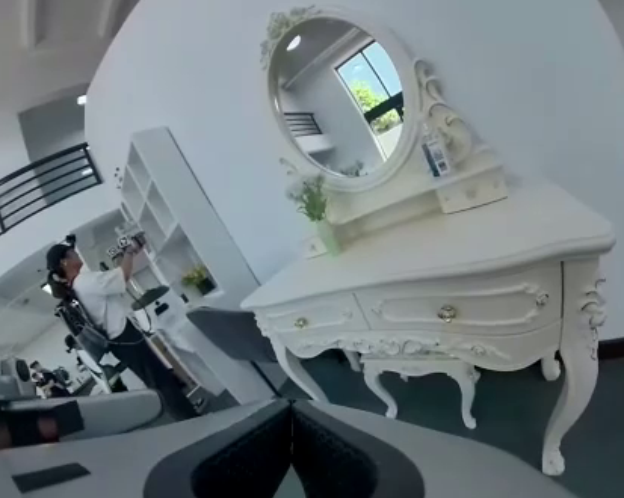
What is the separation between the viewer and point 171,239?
4.895 feet

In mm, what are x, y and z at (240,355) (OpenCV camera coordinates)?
(-369, 548, 1061)

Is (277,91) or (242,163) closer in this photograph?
(277,91)

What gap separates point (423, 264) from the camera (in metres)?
0.40

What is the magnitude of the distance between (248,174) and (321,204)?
1.773 feet

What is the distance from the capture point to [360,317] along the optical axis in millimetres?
538

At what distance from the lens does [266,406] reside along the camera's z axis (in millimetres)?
84

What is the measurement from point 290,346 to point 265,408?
2.323ft

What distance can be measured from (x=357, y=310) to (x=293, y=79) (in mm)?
854

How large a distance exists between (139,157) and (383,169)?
1.46 m

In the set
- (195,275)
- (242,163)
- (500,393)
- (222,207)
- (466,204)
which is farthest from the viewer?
(195,275)

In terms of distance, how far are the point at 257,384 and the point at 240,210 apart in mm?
1066

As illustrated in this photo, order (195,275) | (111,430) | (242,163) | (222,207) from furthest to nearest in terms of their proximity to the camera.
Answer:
(195,275) > (222,207) > (242,163) > (111,430)

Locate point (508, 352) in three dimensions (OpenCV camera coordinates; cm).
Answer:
(36.4, 17.4, 31.7)

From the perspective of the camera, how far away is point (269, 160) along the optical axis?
0.98 metres

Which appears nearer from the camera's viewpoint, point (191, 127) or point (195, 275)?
point (191, 127)

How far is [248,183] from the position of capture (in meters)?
1.11

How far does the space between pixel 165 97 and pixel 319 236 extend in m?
1.37

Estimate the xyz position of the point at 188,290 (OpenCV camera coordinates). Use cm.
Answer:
(-103.7, 32.7, 172.5)

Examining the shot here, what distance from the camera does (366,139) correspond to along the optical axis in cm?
76.3

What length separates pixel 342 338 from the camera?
60.1 cm

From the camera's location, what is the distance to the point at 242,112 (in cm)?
94.1
